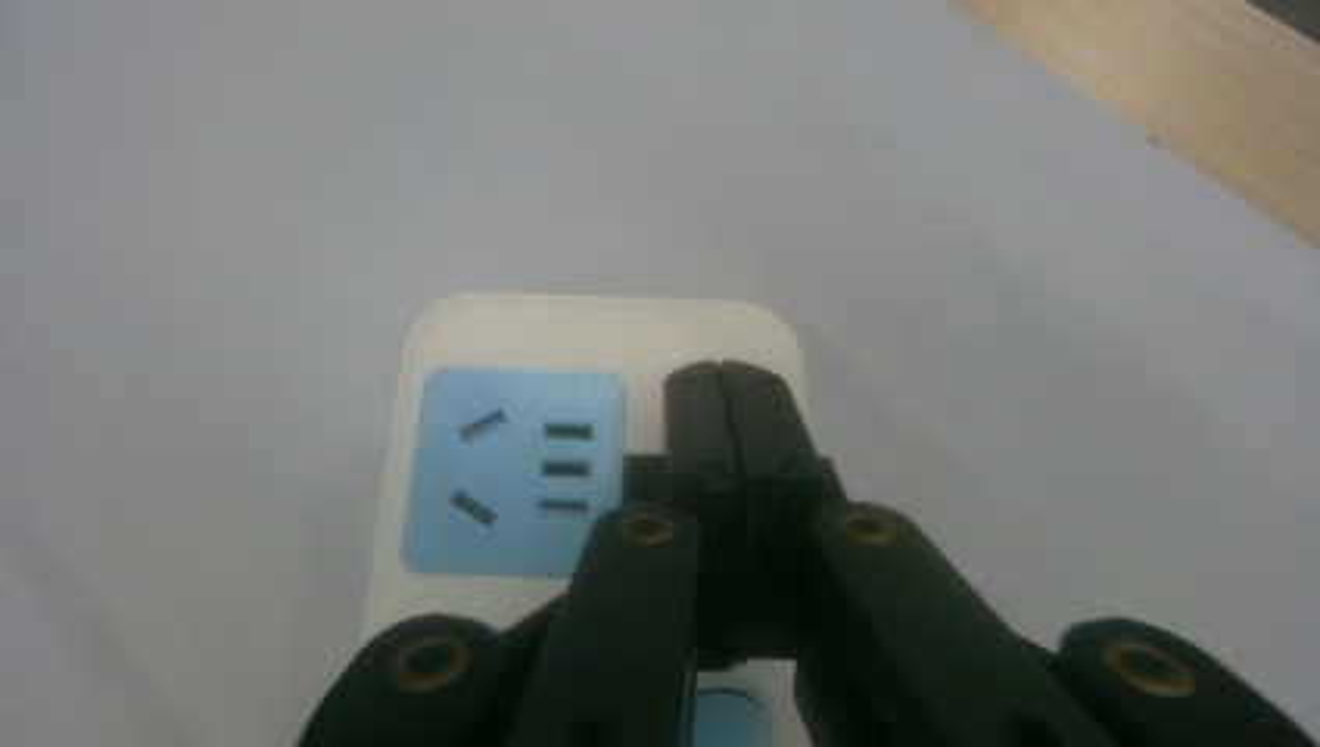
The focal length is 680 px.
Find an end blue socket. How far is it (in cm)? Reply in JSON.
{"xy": [515, 468], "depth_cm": 11.5}
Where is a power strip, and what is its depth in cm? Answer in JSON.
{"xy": [468, 334], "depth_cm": 12.4}
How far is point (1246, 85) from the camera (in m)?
0.203
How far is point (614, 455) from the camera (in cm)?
11.7
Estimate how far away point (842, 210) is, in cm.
16.9
